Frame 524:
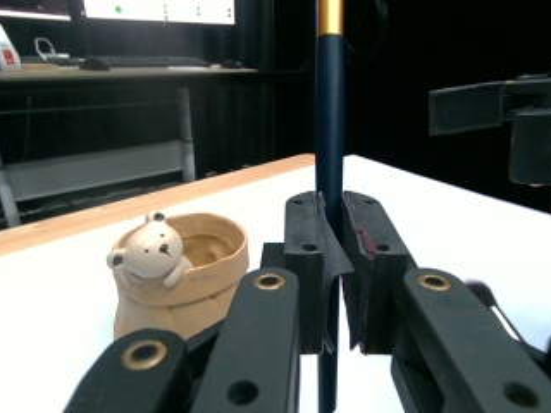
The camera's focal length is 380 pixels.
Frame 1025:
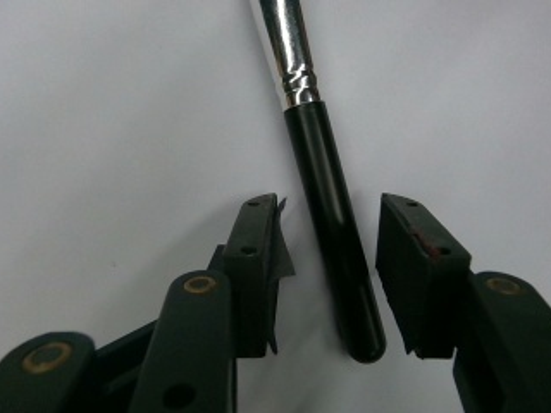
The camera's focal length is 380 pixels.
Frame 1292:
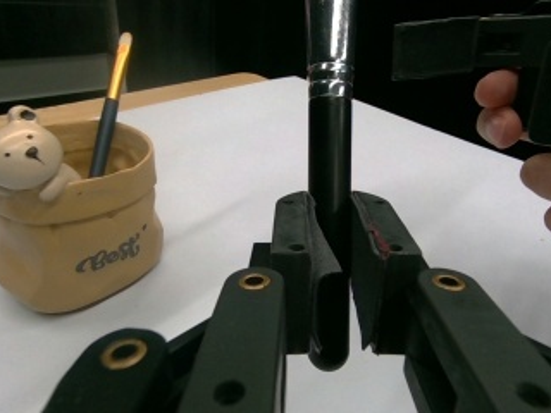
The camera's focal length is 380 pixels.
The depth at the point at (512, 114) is 16.9cm.
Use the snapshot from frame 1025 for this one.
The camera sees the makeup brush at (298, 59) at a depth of 10.1cm.
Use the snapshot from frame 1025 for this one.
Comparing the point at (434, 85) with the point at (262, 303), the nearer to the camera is the point at (262, 303).
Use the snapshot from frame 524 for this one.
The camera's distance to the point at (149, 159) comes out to 177.8cm.
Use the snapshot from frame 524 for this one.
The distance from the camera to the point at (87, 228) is 42.8cm.
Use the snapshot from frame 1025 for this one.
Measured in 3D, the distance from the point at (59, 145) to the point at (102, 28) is 3.5cm.
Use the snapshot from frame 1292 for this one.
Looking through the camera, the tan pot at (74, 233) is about 17.5cm away.
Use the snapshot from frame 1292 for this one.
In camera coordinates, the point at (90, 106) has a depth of 47.7cm.
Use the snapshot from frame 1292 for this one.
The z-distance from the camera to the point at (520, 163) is 43.1cm.
